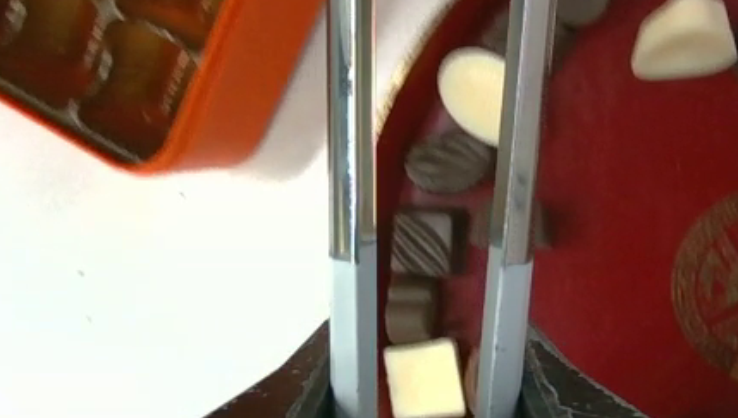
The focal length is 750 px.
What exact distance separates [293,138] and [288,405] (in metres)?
0.221

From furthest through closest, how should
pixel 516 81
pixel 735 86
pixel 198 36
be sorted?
1. pixel 198 36
2. pixel 735 86
3. pixel 516 81

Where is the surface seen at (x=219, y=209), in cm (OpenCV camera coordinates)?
(-6.2, 0.0, 31.9)

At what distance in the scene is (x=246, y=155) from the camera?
302mm

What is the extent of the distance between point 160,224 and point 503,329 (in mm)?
257

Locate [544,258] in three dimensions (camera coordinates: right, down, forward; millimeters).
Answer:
(65, 18, 271)

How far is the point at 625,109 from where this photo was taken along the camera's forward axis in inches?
10.29

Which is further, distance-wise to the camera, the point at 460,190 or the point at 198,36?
the point at 198,36

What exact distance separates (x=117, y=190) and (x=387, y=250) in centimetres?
13.1

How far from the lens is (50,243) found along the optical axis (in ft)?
1.138

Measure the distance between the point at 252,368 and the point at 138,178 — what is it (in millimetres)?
96

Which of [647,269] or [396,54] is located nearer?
[647,269]

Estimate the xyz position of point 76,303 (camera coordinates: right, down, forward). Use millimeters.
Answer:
(-130, 43, 343)

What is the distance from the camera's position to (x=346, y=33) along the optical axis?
0.094 meters

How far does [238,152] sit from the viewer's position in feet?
0.960

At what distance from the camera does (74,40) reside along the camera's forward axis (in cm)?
30.1

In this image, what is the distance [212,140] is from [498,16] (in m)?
0.111

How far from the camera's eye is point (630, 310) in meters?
0.261

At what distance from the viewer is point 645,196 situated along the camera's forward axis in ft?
0.851

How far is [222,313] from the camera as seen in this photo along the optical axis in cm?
31.9

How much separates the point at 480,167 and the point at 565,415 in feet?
0.604

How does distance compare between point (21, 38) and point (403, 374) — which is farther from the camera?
point (21, 38)

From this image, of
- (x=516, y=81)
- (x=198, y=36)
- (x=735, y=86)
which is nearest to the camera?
(x=516, y=81)
